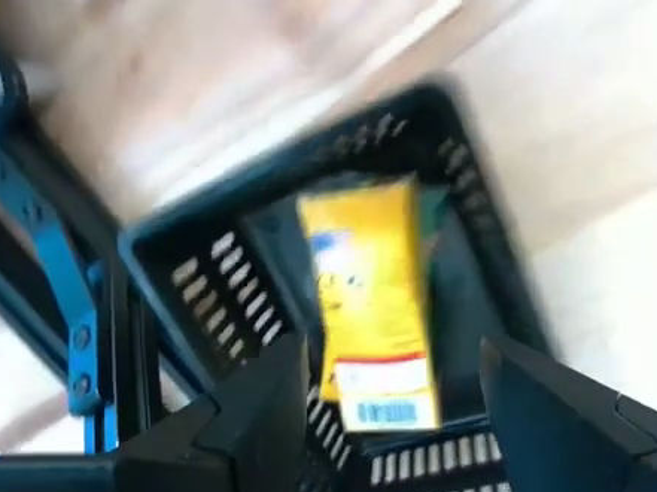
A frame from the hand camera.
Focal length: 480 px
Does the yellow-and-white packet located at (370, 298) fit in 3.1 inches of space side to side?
Yes.

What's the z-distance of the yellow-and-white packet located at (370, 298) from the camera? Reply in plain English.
The camera sees the yellow-and-white packet located at (370, 298) at a depth of 6.6 inches.

